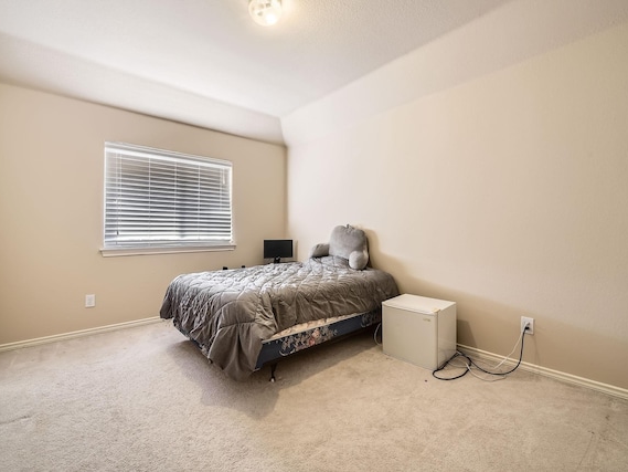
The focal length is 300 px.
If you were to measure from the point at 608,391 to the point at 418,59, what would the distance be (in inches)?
110

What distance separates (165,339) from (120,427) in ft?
4.35

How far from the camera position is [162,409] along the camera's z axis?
5.77 ft

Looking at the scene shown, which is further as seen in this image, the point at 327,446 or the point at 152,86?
the point at 152,86

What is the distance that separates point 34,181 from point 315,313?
282 cm

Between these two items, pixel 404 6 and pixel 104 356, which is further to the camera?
pixel 104 356

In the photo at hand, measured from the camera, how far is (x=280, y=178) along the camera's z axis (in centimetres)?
455

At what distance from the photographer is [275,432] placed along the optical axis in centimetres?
159

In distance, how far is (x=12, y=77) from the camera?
2461 millimetres

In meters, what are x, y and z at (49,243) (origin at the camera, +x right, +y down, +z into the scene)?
(-2.51, 0.07, 2.71)

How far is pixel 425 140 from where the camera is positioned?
297 centimetres

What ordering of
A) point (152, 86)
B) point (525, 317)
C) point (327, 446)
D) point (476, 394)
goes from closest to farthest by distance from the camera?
point (327, 446) → point (476, 394) → point (525, 317) → point (152, 86)

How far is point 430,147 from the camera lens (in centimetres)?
292

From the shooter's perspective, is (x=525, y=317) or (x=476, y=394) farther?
(x=525, y=317)

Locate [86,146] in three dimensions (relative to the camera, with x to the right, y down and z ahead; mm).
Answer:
(-2295, -901, 2913)

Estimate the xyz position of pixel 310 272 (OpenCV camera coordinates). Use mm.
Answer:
(-39, 366, 3010)

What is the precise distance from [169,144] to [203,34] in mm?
1576

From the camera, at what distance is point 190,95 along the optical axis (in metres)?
3.20

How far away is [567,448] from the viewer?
1539 millimetres

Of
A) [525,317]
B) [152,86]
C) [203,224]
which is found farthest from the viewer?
[203,224]

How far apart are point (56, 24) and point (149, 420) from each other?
2.79 metres

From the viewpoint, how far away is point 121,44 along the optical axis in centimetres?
233

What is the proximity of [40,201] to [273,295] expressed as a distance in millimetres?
2429
